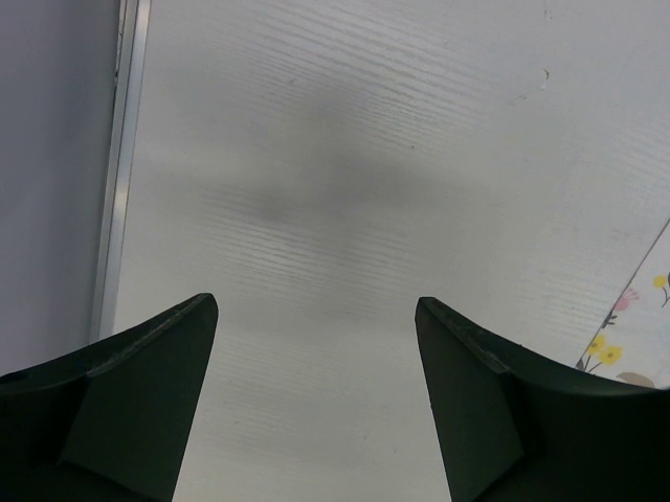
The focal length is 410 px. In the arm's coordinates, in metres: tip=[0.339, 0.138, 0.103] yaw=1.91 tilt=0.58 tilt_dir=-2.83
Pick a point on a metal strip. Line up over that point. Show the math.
Metal strip: pixel (133, 23)
Spot straight below the gripper: (317, 242)
Error right in the picture ≈ -0.093 m
Error up in the picture ≈ 0.112 m
Picture right, in the arm's axes = (cos(yaw), sin(yaw)) = (cos(1.91), sin(1.91)) = (-0.333, 0.943)
Picture up, in the arm's axes = (-sin(yaw), cos(yaw)) = (-0.943, -0.333)
Move = error right × picture right + error up × picture up = -0.093 × (-0.333, 0.943) + 0.112 × (-0.943, -0.333) = (-0.075, -0.125) m
New position = tip + move = (0.339, 0.138) + (-0.075, -0.125) = (0.264, 0.013) m
Distance to move = √((-0.075)² + (-0.125)²) = 0.146 m
Already lined up (within 0.02 m)? 0.146 ≥ 0.02, so no
